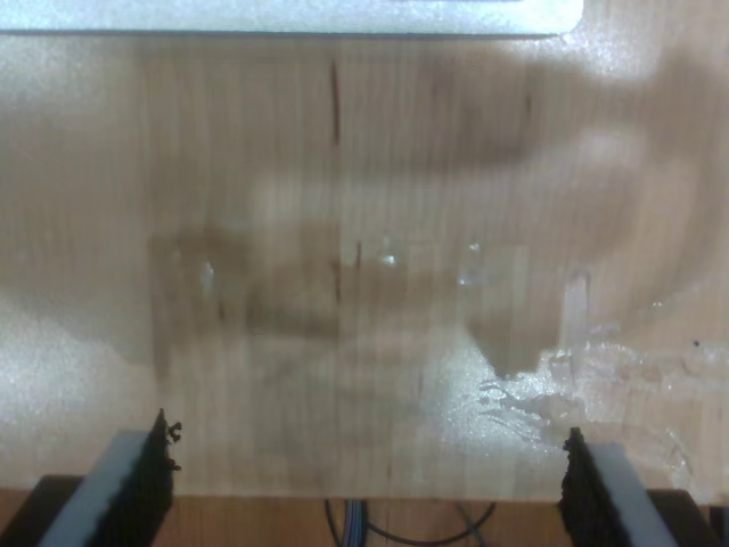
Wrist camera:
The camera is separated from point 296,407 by 17.3 cm.
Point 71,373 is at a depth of 17.0 cm.
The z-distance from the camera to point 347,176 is 15.7 cm.
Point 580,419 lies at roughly 17.4 cm from the camera.
